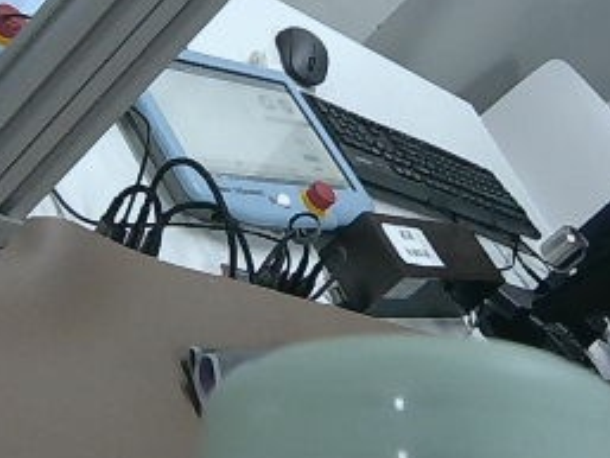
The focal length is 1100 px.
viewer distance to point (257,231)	40.6 in
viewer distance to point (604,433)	5.1 in
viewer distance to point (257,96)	46.6 in
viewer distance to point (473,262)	47.4 in
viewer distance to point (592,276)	40.7 in
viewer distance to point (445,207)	55.4 in
